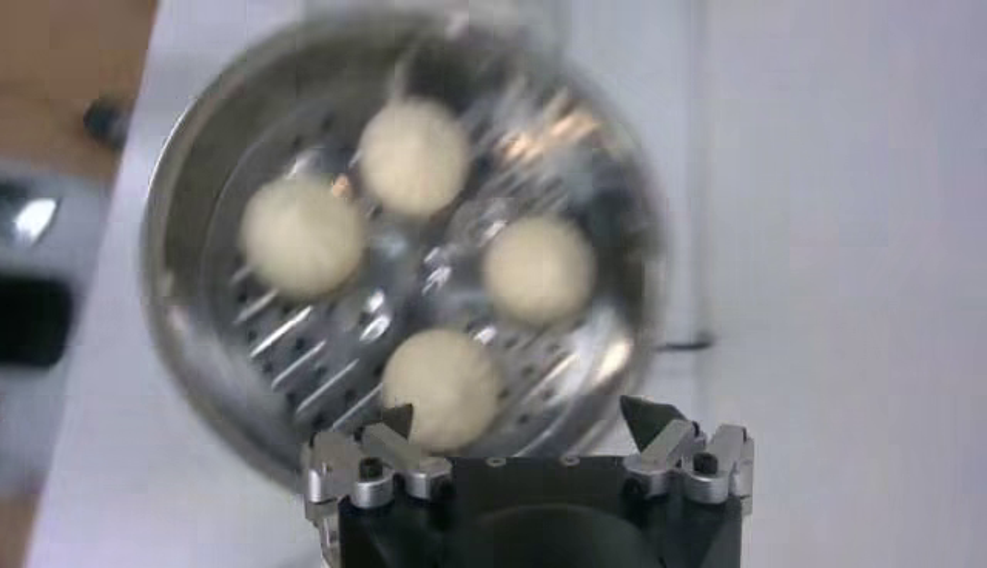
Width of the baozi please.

I'd estimate 7.3 centimetres.

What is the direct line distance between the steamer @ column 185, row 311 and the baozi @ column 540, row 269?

Around 20.9 centimetres, point to point.

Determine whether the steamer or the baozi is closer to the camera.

The nearer one is the steamer.

